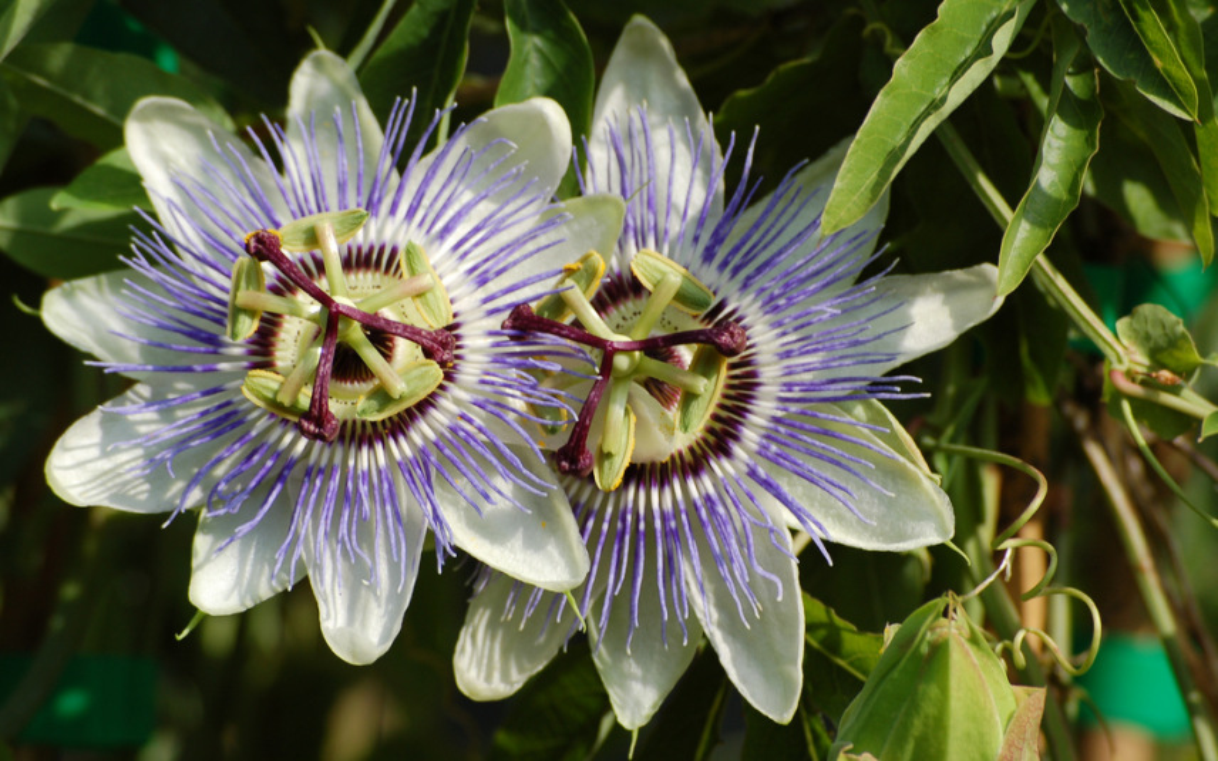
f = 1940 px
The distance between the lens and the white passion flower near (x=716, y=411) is 0.259 m.
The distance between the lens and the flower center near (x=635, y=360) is 0.243 m.
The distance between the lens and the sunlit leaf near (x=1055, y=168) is 0.238 m.
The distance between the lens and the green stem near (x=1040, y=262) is 0.253 m.
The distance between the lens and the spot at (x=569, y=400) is 0.247 m.
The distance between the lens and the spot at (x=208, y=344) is 0.251 m.
